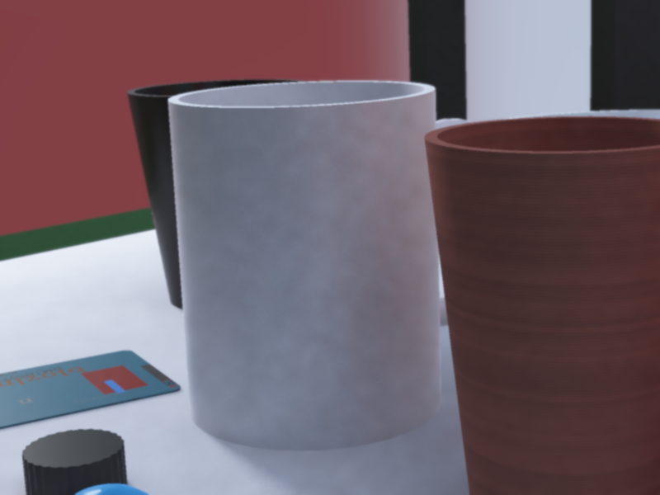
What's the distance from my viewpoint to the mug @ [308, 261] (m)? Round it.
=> 0.33
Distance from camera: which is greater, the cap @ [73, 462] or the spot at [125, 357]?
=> spot at [125, 357]
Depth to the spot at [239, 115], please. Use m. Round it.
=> 0.33
